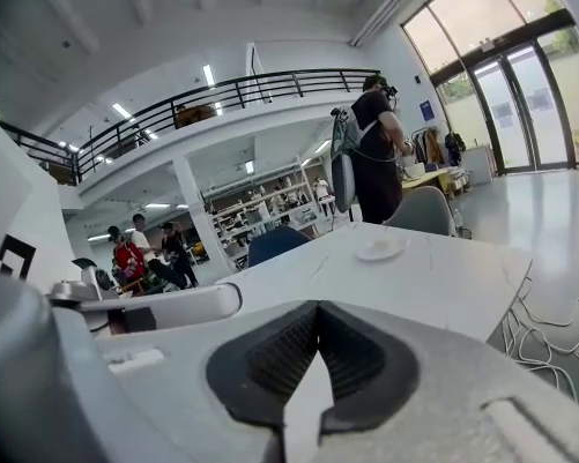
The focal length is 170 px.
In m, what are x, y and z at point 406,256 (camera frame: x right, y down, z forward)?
(0.266, 0.064, 0.348)

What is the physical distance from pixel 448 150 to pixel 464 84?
152.2cm

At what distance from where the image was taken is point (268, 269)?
64.4 centimetres

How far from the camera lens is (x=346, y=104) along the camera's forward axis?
3.070 metres

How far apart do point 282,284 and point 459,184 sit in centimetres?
355.8

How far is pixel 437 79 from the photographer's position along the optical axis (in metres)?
2.140

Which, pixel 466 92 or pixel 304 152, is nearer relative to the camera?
pixel 466 92

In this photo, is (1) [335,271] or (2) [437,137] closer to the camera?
(1) [335,271]

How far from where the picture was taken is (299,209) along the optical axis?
3.365m

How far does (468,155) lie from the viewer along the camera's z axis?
214.3cm

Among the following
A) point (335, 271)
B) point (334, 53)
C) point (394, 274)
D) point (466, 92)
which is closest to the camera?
point (394, 274)

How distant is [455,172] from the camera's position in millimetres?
2237

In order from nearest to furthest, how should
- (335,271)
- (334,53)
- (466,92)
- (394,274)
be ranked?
1. (394,274)
2. (335,271)
3. (466,92)
4. (334,53)

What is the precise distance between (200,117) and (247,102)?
988mm

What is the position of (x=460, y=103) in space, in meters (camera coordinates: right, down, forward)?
(3.488, -2.673, 1.998)

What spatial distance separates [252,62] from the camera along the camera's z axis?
11.218 feet

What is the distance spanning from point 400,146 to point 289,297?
117.5 cm

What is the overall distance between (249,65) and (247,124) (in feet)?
9.216

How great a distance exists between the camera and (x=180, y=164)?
270.5cm

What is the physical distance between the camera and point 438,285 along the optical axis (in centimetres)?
22.4

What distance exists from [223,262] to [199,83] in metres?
5.342

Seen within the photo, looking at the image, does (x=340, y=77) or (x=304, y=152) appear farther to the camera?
(x=304, y=152)

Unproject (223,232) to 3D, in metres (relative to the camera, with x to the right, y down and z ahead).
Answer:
(-1.277, 0.033, 3.375)
